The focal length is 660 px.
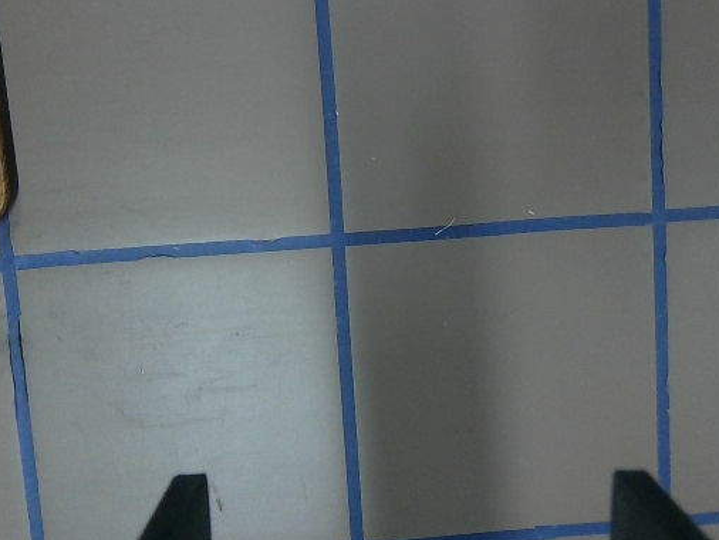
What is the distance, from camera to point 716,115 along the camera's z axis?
484 mm

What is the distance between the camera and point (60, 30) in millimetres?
462

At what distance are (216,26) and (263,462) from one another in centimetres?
32.5

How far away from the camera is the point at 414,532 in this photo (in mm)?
514

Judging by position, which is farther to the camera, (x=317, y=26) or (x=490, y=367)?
(x=490, y=367)

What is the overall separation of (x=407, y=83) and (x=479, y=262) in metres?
0.142

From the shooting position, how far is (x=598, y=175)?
1.596 feet

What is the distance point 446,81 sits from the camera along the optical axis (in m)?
0.475

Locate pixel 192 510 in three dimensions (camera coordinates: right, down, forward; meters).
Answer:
(-0.034, 0.048, 0.134)

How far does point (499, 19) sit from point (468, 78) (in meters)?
0.048

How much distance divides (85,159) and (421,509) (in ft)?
1.190

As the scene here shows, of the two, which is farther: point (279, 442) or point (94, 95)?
point (279, 442)

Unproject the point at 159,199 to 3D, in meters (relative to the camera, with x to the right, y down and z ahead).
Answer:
(-0.146, -0.052, 0.479)

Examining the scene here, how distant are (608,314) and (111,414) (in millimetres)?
382

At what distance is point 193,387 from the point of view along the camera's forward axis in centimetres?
49.6

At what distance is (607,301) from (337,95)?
0.834 ft

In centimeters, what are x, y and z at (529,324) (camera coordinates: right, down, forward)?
(12.8, 4.1, 49.8)

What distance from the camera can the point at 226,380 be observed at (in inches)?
19.52

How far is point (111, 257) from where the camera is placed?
0.482 m

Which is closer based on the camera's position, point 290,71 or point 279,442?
point 290,71

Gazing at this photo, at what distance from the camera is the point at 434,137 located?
0.480 metres
